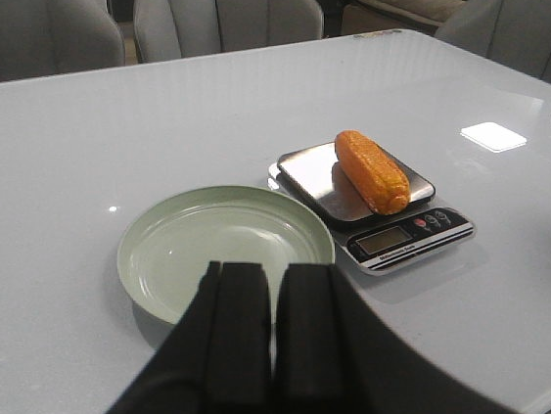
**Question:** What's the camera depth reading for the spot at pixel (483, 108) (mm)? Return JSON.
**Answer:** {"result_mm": 793}

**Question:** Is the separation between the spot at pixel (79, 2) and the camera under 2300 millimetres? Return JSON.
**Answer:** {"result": true}

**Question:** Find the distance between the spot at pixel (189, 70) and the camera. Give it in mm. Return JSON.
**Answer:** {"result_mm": 877}

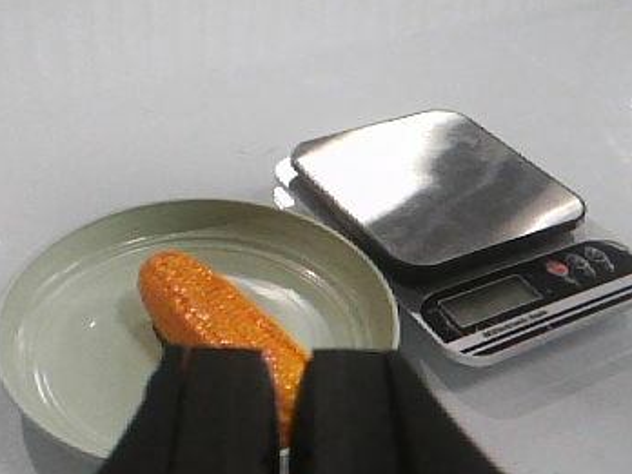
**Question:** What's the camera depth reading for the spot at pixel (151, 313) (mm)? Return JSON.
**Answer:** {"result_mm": 442}

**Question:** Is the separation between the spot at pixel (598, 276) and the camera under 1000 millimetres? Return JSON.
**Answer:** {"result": true}

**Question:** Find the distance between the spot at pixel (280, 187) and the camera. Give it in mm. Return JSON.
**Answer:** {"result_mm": 566}

